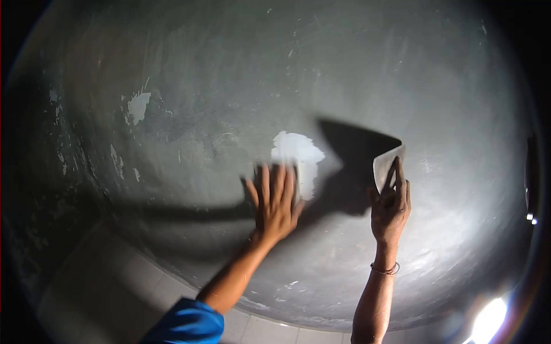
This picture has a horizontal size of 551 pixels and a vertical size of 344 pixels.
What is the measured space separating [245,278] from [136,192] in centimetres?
58.4

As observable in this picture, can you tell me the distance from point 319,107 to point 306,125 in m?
0.038

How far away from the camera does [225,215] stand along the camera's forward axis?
0.452 m

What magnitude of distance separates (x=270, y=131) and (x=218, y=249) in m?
0.497

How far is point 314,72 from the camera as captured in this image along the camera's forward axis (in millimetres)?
227

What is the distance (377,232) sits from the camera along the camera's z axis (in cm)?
24.7

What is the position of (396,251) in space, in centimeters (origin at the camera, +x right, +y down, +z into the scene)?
(22.8, 13.3, 23.5)

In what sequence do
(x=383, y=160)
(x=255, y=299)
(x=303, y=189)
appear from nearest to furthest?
(x=383, y=160), (x=303, y=189), (x=255, y=299)

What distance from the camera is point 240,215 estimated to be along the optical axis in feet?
1.439

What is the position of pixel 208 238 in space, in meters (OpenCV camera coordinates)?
(-0.211, 0.215, 0.567)

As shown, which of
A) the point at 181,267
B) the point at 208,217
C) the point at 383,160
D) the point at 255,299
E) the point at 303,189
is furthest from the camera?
the point at 181,267

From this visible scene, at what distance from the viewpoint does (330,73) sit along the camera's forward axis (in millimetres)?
221

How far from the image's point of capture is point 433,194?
25.7 cm

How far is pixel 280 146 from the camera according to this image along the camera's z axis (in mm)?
310

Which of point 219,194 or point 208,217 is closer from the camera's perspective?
point 219,194

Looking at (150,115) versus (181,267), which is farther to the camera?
(181,267)

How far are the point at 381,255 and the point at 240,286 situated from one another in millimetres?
284

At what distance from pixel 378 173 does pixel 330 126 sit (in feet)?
0.352

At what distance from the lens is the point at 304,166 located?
0.316m

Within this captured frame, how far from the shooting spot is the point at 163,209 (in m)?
0.566

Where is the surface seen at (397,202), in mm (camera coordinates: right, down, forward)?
(202, 40, 222)

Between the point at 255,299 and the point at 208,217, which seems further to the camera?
the point at 255,299

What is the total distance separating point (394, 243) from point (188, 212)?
0.544m
